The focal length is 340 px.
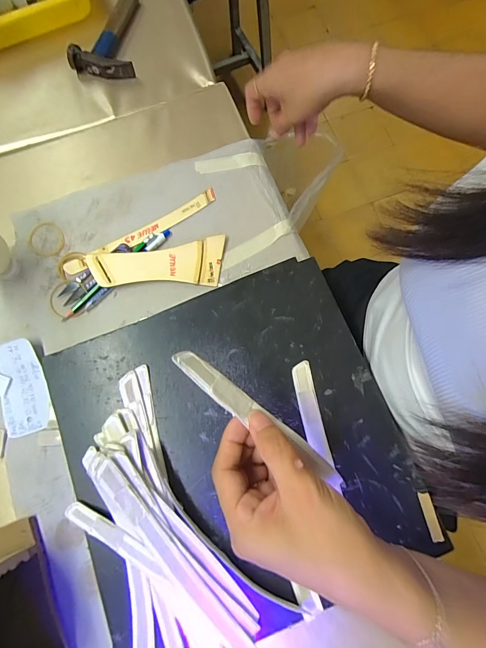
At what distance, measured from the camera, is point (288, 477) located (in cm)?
19.4

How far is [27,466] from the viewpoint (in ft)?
1.175

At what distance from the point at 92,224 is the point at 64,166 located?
0.100m

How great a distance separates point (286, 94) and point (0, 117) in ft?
1.340

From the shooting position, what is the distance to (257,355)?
342 mm

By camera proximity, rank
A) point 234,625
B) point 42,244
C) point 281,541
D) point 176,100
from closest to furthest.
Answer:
point 281,541 < point 234,625 < point 42,244 < point 176,100

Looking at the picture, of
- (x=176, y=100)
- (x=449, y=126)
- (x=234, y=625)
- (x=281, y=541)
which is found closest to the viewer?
(x=281, y=541)

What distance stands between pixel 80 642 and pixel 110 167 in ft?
1.713

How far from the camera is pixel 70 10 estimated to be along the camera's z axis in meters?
0.494

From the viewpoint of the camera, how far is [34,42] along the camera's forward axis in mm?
504

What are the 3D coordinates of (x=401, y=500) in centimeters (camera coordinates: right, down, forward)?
(14.5, 16.2, 30.8)

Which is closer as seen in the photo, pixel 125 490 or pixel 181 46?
pixel 125 490

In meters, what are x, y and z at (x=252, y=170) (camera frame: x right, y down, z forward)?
(0.013, -0.198, 0.440)

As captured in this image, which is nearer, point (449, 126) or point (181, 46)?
point (449, 126)

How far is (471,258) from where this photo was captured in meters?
0.194

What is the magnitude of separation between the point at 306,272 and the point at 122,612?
0.356m

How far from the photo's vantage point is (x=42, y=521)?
0.346 metres

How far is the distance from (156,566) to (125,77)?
59.9 centimetres

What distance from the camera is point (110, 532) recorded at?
11.60 inches

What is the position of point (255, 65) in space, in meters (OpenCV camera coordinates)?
(0.046, -0.979, 1.286)

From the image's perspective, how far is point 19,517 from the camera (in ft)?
1.131

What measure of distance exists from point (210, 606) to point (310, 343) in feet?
0.796

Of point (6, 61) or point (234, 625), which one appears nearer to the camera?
point (234, 625)
